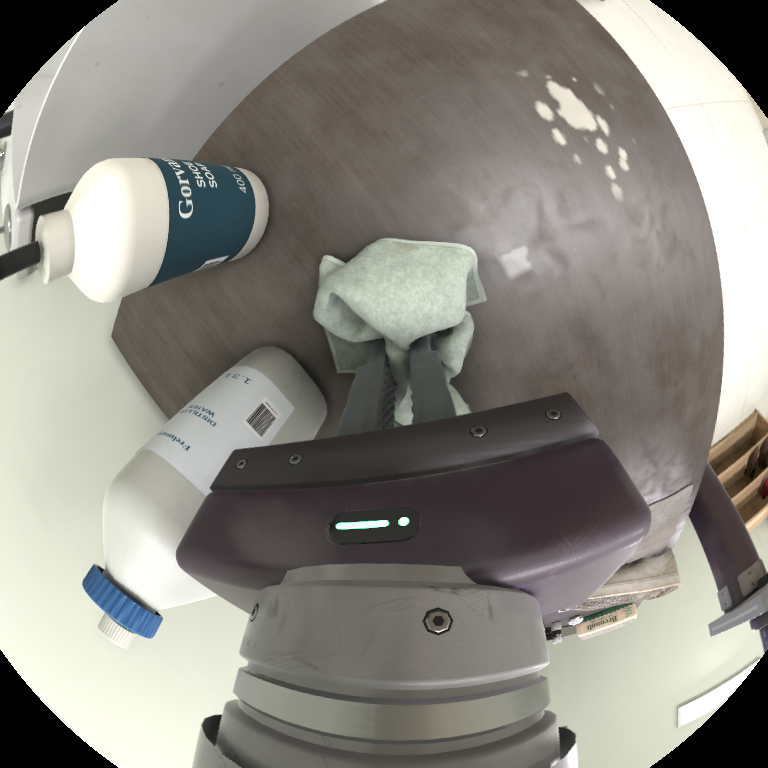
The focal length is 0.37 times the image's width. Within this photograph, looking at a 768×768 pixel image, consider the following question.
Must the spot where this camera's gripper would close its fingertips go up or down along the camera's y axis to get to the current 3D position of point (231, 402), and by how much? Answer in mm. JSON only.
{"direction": "down", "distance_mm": 31}

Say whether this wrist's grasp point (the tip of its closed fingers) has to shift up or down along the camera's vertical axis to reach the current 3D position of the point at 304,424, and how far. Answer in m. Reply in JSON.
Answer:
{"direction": "down", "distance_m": 0.049}

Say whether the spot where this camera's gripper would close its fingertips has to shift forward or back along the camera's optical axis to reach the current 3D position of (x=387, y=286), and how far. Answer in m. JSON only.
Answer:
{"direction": "back", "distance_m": 0.048}

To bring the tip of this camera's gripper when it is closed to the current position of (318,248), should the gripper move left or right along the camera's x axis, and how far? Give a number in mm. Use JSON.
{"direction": "left", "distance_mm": 55}

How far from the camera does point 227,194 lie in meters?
0.113

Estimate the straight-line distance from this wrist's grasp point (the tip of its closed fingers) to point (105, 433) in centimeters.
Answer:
36.8

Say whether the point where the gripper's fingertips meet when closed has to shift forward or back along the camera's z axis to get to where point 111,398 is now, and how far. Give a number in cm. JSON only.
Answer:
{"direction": "forward", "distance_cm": 5.9}

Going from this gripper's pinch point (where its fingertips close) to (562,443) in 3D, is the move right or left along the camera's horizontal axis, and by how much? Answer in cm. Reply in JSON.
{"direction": "right", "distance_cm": 2.9}

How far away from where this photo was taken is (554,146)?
10.4cm

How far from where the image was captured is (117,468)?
0.221 metres

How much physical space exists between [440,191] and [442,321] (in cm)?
8.1

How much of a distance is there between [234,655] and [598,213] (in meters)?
0.582

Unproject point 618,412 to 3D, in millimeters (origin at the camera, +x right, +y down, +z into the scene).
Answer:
(201, 24, 181)

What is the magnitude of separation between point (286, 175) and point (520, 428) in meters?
0.196

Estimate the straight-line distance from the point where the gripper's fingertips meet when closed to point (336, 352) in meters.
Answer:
0.049

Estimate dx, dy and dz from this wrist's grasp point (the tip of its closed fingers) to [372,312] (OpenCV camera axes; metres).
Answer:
(-0.018, -0.015, -0.047)

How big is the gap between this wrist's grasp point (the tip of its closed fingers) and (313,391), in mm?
77

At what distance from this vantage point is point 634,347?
153 mm

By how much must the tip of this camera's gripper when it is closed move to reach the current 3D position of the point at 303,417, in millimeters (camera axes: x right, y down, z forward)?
(-69, 44, 8)

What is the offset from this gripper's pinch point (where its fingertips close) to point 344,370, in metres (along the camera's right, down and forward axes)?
(-0.041, 0.011, 0.022)
